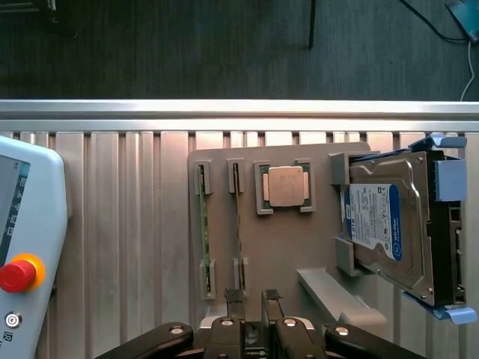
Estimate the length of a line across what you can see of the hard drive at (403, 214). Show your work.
Physical span ≈ 10.2 cm
Edge pixels: (403, 151), (403, 288)
Span in pixels = 288 − 151 = 137 px
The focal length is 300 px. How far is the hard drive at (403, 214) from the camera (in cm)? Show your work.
Distance from the camera = focal length × physical span / span in pixels = 300 × 10.2 / 137 = 22.3 cm
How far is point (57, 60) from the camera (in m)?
1.16
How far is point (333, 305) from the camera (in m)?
0.24
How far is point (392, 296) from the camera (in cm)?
34.5
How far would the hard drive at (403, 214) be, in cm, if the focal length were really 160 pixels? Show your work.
Distance from the camera = focal length × physical span / span in pixels = 160 × 10.2 / 137 = 11.9 cm
